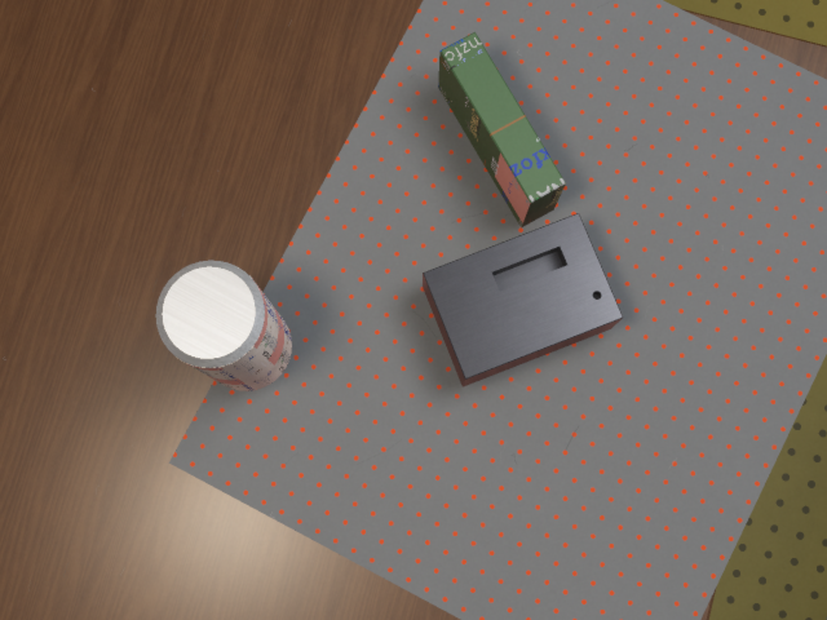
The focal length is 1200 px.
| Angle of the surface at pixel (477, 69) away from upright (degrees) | 90 degrees |
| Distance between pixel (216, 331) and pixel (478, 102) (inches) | 8.0 inches |
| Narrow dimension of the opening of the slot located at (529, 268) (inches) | 0.5 inches |
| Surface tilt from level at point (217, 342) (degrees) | 0 degrees |
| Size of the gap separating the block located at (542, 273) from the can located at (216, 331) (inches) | 3.3 inches |
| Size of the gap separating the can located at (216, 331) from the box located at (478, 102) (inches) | 5.9 inches |
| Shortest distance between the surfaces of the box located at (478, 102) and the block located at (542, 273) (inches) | 0.5 inches |
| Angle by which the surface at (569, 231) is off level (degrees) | 0 degrees |
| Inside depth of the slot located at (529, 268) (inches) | 0.6 inches |
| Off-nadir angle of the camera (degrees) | 9 degrees |
